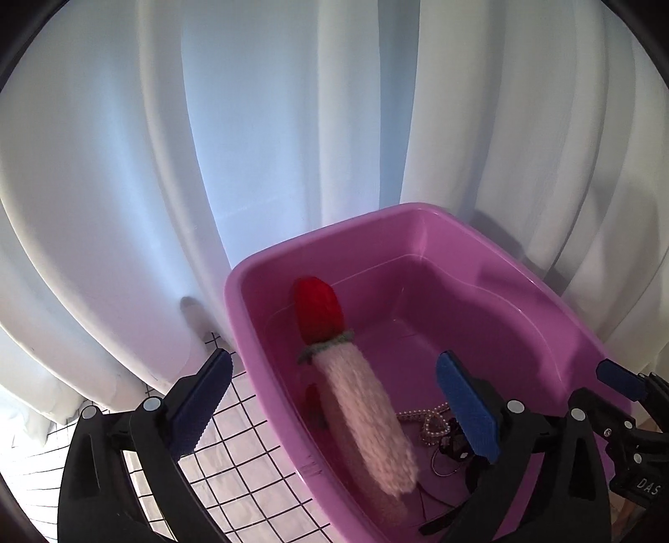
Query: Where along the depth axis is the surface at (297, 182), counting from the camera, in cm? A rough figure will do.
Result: Roughly 27 cm.
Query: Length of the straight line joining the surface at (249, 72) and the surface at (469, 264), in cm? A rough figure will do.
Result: Just about 30 cm.
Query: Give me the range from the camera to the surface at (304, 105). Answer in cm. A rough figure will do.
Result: About 20 cm.
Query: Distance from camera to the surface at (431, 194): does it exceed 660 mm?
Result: No
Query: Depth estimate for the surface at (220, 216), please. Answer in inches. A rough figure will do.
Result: The depth is 10 in.
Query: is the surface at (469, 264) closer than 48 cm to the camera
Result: Yes
